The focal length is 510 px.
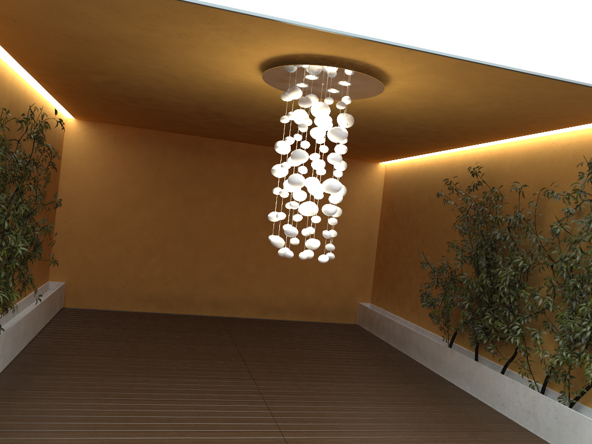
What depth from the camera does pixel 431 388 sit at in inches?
235

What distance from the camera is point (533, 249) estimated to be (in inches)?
210

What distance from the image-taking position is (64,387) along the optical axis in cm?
479

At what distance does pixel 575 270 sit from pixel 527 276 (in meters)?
0.46

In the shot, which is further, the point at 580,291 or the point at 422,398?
the point at 422,398

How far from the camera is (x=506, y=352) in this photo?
5794 mm

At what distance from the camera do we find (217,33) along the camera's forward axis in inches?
136

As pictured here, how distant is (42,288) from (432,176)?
19.9 ft

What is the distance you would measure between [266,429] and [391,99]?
3126 millimetres

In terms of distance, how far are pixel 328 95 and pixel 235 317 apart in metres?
5.29

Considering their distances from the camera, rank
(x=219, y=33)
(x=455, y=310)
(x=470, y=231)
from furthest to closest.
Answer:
(x=455, y=310) → (x=470, y=231) → (x=219, y=33)

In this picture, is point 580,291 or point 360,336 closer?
point 580,291

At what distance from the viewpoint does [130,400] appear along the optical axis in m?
4.65

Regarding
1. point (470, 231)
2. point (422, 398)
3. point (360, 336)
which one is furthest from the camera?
point (360, 336)

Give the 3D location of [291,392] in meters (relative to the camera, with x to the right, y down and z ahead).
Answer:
(-0.05, 1.77, 5.33)

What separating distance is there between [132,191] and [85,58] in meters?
4.08

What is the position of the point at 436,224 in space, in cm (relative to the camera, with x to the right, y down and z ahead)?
(207, 3, 753)

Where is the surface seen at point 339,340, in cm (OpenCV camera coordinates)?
(66, 183, 790)

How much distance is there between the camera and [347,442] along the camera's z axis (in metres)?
4.26

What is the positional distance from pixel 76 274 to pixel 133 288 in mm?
905

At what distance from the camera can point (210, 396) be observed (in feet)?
16.2

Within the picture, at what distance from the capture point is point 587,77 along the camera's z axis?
3.69 m

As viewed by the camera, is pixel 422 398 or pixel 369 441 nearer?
pixel 369 441
